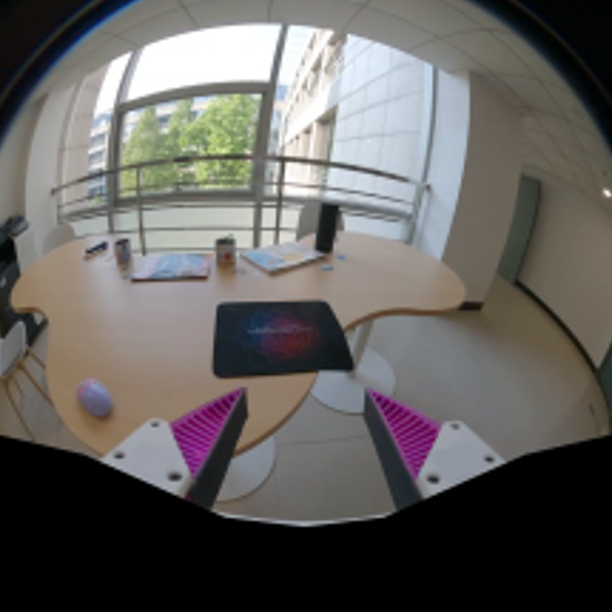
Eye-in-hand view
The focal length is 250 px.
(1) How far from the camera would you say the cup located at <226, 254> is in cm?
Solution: 79.7 centimeters
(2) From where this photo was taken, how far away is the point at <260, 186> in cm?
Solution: 192.6 centimeters
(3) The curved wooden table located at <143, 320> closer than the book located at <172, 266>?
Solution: yes
